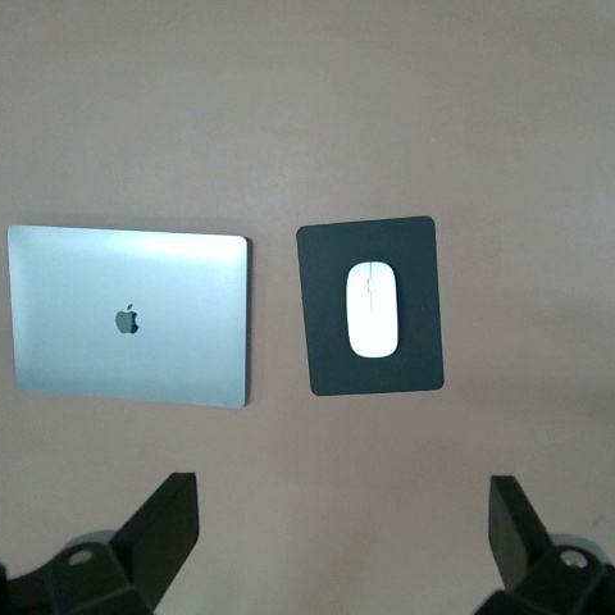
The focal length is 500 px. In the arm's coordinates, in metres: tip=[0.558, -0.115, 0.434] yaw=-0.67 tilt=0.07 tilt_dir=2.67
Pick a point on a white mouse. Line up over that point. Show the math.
White mouse: at (372, 281)
Going straight down, the gripper lands at: (390, 329)
Gap right in the picture: about -0.020 m
Gap up in the picture: about 0.057 m
Picture right, in the arm's axes = (cos(yaw), sin(yaw)) = (cos(-0.67), sin(-0.67)) = (0.784, -0.621)
Picture up, in the arm's axes = (-sin(yaw), cos(yaw)) = (0.621, 0.784)
Move = gap right * picture right + gap up * picture up = -0.020 * (0.784, -0.621) + 0.057 * (0.621, 0.784) = (0.020, 0.057) m
Target = tip + move = (0.558, -0.115) + (0.020, 0.057) = (0.578, -0.058) m
Distance to move = sqrt(0.020^2 + 0.057^2) = 0.060 m
Lined up before the move (within 0.02 m)? 0.060 >= 0.02, so no
